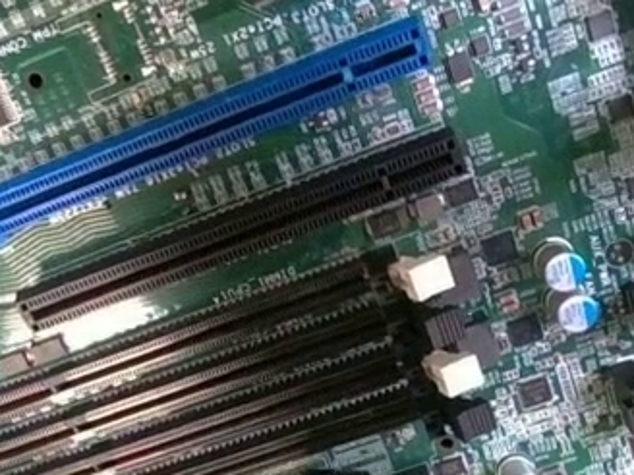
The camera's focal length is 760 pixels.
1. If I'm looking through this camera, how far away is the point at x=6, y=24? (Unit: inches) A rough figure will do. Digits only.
6
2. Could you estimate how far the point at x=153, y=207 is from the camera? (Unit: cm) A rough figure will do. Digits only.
15
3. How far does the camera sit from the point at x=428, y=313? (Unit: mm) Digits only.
140
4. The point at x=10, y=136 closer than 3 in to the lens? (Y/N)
N.
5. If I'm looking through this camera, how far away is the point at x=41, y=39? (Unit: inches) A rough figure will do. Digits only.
6
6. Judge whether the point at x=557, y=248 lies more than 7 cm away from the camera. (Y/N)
Y.
